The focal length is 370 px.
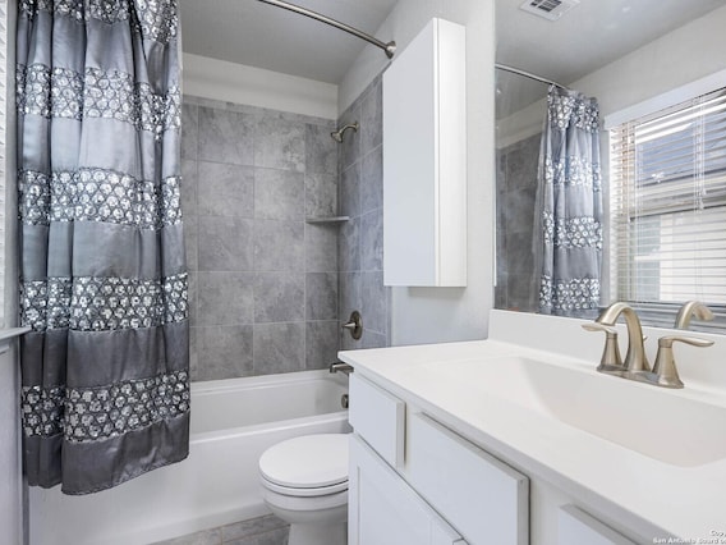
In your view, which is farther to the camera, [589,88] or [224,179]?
[224,179]

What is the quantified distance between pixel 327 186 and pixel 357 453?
205 cm

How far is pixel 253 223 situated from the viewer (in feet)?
7.99

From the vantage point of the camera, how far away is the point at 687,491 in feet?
1.17

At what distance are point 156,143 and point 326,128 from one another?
138cm

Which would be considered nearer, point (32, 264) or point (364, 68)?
point (32, 264)

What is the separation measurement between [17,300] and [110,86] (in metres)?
0.84

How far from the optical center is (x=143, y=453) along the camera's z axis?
55.6 inches

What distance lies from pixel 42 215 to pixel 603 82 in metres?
1.80

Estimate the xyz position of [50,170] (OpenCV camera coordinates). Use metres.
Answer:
(-1.13, -0.37, 1.32)

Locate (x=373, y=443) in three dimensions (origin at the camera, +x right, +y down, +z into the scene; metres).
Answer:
(0.02, 0.38, 0.82)

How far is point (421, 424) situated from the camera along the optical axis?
0.67m

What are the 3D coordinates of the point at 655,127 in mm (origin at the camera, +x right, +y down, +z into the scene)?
(630, -314, 814)

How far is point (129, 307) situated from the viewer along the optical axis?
4.54ft

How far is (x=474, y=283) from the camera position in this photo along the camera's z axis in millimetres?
1316

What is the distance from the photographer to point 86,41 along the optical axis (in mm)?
1372

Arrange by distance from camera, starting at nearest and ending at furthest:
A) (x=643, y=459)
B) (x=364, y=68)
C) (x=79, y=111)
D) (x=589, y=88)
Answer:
(x=643, y=459) < (x=589, y=88) < (x=79, y=111) < (x=364, y=68)

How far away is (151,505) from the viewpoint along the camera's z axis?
5.02 feet

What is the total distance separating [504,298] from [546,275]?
16cm

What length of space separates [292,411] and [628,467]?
227cm

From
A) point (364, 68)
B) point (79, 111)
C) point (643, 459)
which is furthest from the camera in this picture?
point (364, 68)

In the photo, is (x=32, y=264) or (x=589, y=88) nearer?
(x=589, y=88)

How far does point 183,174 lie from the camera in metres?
2.24
